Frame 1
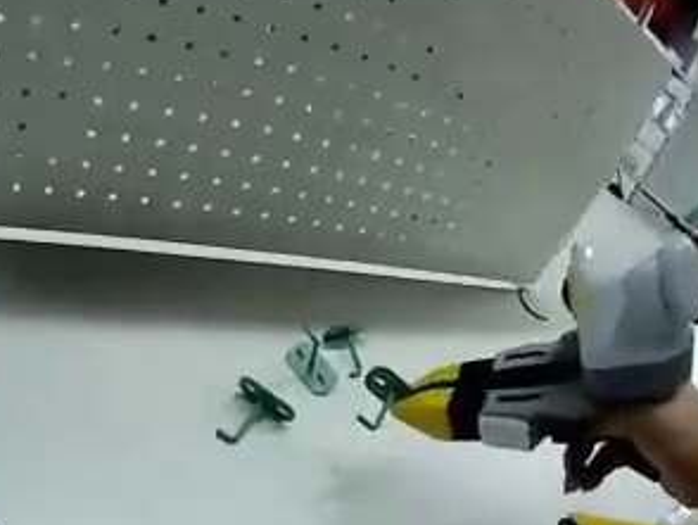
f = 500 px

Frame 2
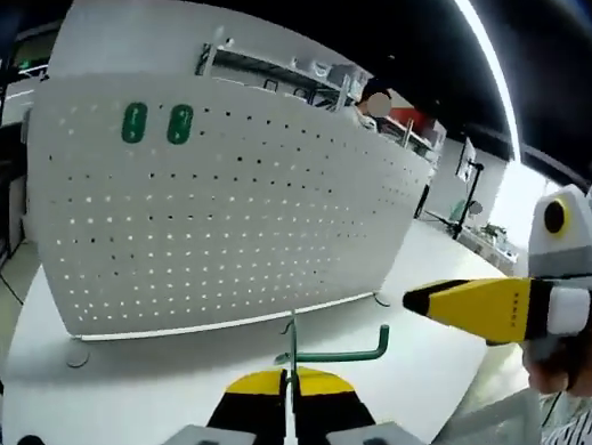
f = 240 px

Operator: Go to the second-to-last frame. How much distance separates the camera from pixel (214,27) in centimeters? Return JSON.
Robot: {"value_cm": 30}
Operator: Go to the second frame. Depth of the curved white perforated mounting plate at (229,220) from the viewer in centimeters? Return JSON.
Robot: {"value_cm": 31}
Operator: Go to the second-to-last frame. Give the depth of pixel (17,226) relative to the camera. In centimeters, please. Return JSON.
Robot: {"value_cm": 33}
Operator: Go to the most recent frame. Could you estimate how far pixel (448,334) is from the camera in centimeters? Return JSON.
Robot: {"value_cm": 51}
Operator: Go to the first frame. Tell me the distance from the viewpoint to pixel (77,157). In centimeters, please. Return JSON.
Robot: {"value_cm": 32}
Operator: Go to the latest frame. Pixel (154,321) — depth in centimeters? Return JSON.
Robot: {"value_cm": 30}
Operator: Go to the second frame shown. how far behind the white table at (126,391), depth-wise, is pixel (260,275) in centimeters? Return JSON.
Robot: {"value_cm": 18}
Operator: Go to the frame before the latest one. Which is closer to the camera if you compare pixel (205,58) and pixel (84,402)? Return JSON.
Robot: {"value": "pixel (84,402)"}
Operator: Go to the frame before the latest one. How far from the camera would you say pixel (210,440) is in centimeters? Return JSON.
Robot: {"value_cm": 29}
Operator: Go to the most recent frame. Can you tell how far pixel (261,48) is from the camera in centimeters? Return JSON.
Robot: {"value_cm": 234}
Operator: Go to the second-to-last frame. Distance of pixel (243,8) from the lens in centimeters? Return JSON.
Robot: {"value_cm": 30}
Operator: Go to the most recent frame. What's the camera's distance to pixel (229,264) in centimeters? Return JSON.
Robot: {"value_cm": 34}
